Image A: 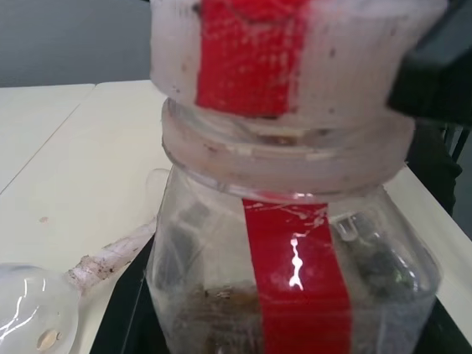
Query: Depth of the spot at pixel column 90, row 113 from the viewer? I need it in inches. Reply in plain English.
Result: About 17.9 inches.
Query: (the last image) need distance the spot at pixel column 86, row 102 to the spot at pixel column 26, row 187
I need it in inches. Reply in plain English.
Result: I get 8.3 inches.
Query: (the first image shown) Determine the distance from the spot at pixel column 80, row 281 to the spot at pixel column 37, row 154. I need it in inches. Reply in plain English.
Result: I'd say 9.8 inches.
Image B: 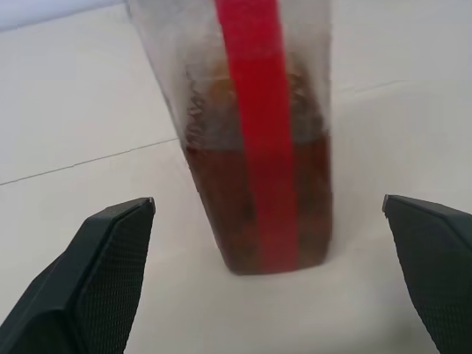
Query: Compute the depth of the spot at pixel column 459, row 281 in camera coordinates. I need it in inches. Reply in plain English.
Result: Maybe 2.6 inches.
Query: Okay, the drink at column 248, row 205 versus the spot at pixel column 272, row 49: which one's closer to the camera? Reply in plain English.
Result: The spot at pixel column 272, row 49 is nearer.
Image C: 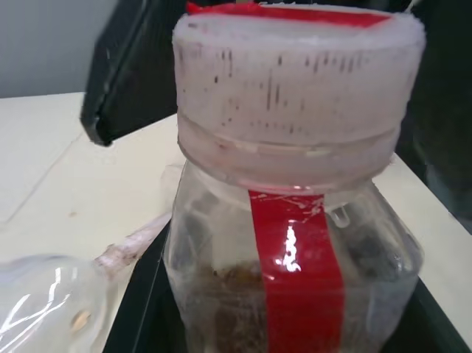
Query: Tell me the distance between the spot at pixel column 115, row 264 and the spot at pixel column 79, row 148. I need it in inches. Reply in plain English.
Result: Around 10.5 inches, point to point.
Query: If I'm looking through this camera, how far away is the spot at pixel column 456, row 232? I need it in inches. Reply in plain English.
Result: Estimated at 9.1 inches.
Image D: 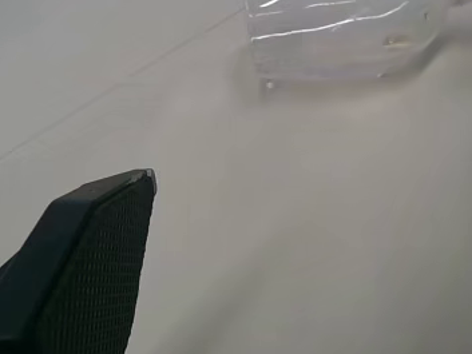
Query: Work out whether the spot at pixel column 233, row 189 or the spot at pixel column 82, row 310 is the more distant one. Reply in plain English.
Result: Probably the spot at pixel column 233, row 189.
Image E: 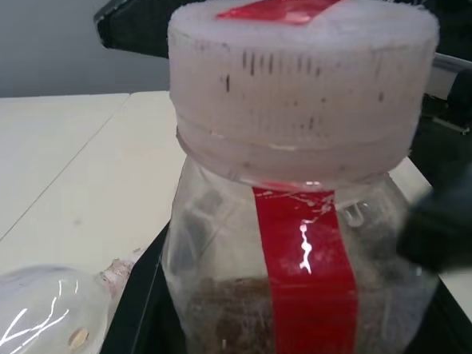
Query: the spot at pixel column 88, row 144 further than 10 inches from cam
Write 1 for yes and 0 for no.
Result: 1
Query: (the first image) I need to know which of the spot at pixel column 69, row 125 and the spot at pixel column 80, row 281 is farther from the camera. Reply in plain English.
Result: The spot at pixel column 69, row 125 is farther.
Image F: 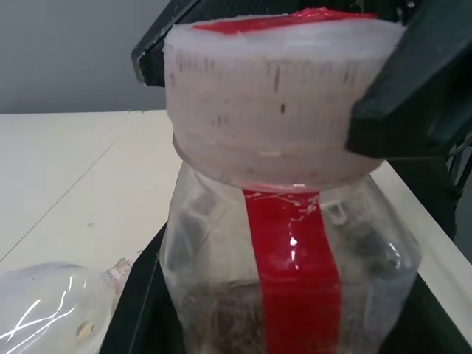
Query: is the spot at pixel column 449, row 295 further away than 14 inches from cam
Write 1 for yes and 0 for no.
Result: 0
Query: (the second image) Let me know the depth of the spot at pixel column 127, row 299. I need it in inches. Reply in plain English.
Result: 3.1 inches or so.
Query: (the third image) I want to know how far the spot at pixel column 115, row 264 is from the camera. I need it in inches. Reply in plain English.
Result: The spot at pixel column 115, row 264 sits about 6.7 inches away.
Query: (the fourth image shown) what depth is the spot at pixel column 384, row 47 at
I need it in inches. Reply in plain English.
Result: Close to 8.7 inches.
